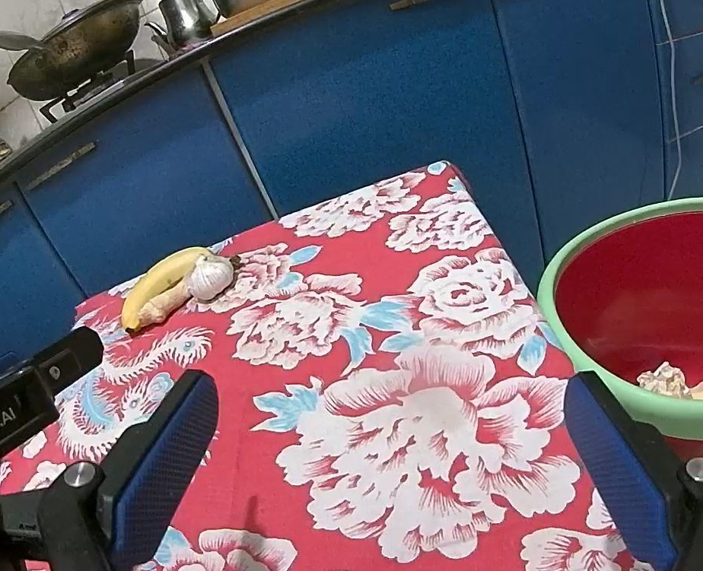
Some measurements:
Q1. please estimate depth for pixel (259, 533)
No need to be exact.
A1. 252 millimetres.

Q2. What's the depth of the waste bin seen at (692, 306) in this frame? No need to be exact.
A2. 396 millimetres.

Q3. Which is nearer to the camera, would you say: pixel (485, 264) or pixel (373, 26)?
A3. Pixel (485, 264).

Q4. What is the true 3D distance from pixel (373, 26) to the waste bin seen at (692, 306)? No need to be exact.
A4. 584 millimetres.

